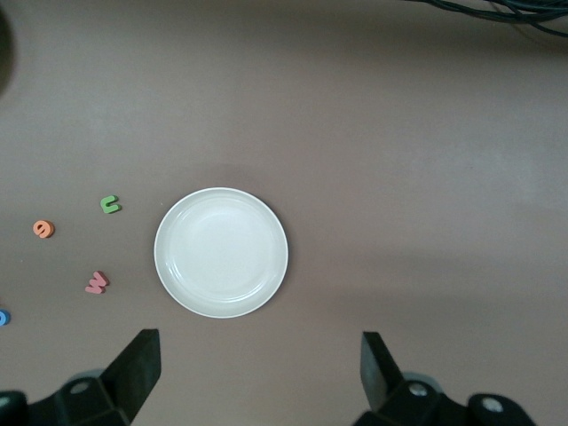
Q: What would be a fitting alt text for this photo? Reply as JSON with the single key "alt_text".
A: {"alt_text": "A round white plate on a plain greyish surface, with small colourful letter-like pieces to its left and two black gripper fingers at the bottom edge."}
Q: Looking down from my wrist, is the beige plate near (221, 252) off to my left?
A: yes
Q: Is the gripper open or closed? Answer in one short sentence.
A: The gripper is open.
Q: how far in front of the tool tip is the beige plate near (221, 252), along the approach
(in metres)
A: 0.365 m
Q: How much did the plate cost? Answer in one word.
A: Unknown
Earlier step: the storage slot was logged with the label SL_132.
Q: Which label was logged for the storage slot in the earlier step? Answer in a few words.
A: Slot label SL_132
